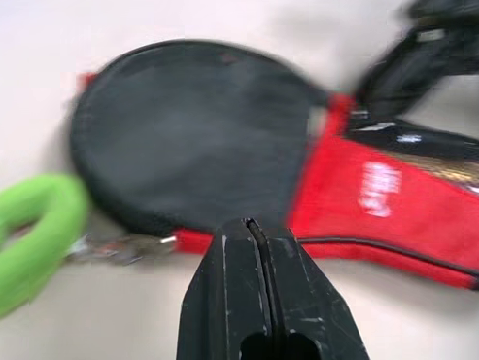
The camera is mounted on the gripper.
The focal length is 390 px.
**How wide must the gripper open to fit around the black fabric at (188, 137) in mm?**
roughly 151 mm

